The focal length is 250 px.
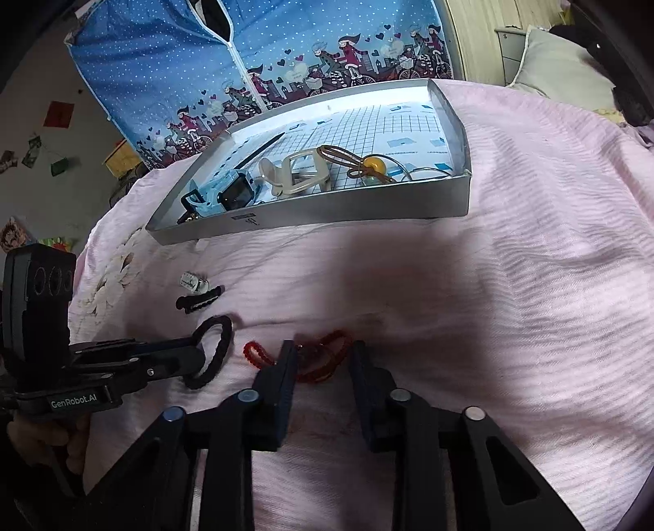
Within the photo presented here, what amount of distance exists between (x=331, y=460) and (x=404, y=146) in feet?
0.79

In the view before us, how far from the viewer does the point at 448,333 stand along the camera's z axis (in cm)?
10.2

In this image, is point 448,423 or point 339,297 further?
point 339,297

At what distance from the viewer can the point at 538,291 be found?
0.300 feet

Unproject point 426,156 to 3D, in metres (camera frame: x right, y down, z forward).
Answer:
(0.088, -0.110, 0.183)

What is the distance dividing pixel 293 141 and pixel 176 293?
9.10 inches

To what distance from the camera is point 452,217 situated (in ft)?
0.47

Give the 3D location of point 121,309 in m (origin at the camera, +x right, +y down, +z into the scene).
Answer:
(-0.235, 0.029, 0.222)

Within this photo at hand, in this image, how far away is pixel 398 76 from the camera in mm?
656

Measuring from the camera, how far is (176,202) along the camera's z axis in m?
0.30

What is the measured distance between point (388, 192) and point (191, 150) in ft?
3.88

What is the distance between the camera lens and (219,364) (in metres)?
0.13

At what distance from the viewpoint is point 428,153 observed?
7.21 inches

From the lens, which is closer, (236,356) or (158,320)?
(236,356)

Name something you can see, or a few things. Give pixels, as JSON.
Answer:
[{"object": "red cord bracelet", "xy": [256, 353]}, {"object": "hair tie", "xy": [223, 339]}]

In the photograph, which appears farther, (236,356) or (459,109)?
(459,109)

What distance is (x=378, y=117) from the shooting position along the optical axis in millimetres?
248

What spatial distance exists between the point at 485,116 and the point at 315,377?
0.29 meters
